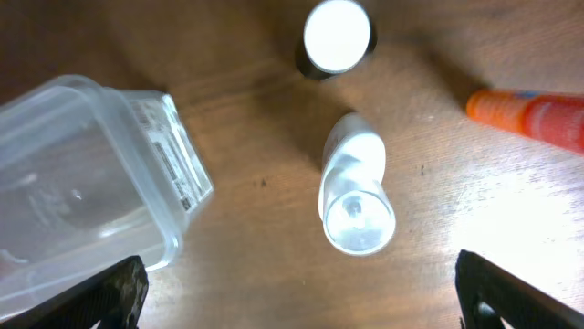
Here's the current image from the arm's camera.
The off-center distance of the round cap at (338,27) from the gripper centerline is 2.1 cm to the right.
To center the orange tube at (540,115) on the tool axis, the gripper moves 12.9 cm to the right and 3.1 cm up.
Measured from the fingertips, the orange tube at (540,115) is 15.4 cm away.
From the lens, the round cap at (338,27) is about 13.2 cm away.
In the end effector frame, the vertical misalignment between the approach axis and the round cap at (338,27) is 7.1 cm up.
